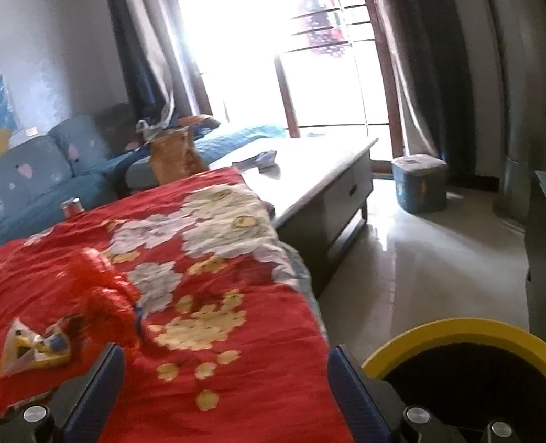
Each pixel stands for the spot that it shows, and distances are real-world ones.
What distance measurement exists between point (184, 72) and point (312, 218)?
2179mm

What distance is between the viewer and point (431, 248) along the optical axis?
1.30m

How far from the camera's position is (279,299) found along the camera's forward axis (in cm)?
29.5

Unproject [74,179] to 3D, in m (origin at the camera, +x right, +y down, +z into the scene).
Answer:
(-1.502, -0.375, 2.131)

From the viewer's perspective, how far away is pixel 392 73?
185.0 cm

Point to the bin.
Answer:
(543,373)

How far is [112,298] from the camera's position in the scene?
0.23 m

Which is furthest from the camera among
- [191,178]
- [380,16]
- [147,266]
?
[380,16]

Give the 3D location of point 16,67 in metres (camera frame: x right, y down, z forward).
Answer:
(-2.298, -1.605, 2.060)

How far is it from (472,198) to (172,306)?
6.210 ft

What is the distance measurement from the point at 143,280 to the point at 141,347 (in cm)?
12.2

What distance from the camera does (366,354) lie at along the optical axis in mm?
879

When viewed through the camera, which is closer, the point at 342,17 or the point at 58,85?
the point at 342,17

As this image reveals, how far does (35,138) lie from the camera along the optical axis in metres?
2.22

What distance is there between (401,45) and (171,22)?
6.377 feet

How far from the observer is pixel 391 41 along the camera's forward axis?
150.1 centimetres

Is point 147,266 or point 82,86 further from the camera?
point 82,86

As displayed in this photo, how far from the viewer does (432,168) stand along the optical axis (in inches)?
58.50
